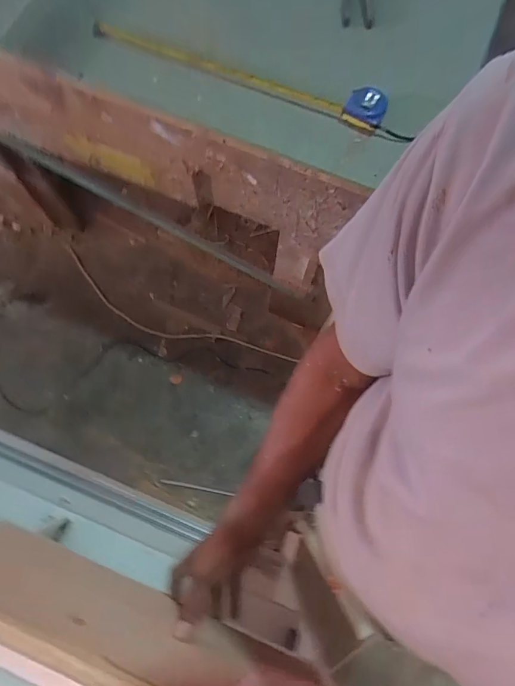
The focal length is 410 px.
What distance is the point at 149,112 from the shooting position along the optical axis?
77.0 cm

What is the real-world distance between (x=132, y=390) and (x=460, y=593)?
129.3 centimetres

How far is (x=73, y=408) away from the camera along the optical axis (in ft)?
4.706

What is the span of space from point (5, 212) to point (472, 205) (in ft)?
5.948

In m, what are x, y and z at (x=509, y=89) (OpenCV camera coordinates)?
(0.107, -0.107, 0.175)

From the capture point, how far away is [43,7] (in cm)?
89.7

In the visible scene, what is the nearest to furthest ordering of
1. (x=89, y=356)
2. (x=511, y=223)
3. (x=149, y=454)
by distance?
(x=511, y=223) → (x=149, y=454) → (x=89, y=356)

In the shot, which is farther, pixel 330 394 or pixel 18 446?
pixel 18 446

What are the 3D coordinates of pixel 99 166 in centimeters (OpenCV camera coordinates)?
(-38.9, -43.6, 102.3)

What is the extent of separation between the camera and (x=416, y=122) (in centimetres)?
91.9

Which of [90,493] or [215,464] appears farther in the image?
[215,464]

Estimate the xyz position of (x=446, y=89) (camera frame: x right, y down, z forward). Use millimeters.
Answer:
(409, -550, 899)

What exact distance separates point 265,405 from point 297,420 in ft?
3.276

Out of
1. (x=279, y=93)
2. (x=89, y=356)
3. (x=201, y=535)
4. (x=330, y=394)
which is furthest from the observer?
(x=89, y=356)

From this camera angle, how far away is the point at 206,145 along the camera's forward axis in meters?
0.759

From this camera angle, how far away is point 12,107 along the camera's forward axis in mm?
970

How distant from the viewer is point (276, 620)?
758 millimetres

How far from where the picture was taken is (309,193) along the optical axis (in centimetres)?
78.2

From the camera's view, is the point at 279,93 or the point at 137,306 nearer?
the point at 279,93

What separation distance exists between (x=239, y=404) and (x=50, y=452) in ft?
2.094

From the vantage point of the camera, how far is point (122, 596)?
1.596 ft

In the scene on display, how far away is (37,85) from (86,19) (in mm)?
167

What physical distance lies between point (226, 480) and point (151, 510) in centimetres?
26.3
